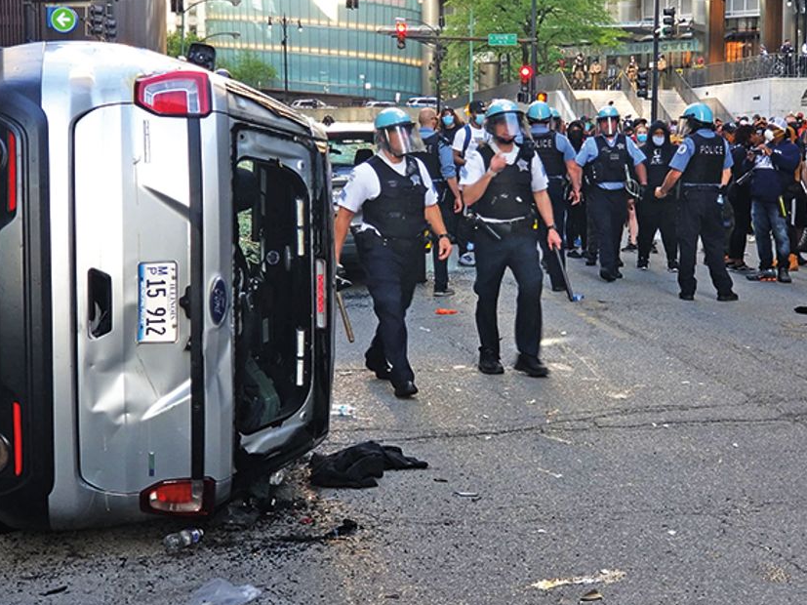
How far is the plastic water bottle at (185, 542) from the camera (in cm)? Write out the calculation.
Edges: (163, 546), (203, 534)
Physical size ≈ 16.8 cm
Apparent size = √((203 - 163)² + (546 - 534)²) = 42 px
Focal length ≈ 1400 px
Distance = focal length · physical size / apparent size = 1400 · 16.8 / 42 = 560.0 cm
